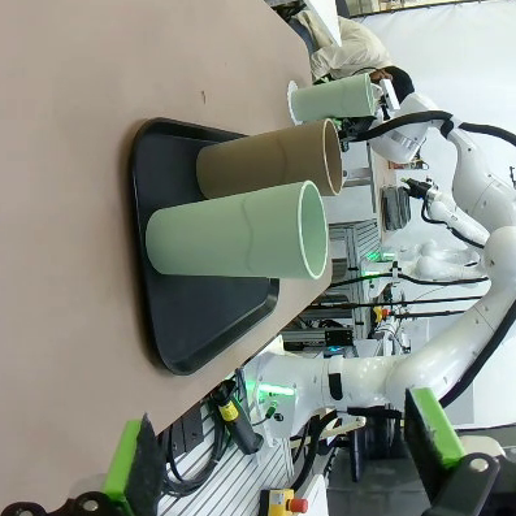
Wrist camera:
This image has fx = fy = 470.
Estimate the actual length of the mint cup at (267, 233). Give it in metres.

0.173 m

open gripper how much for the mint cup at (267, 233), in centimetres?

7.1 cm

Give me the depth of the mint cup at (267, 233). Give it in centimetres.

38.4 cm

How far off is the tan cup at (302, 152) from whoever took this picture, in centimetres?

48.4 cm

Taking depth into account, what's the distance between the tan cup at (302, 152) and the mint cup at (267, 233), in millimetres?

133 mm

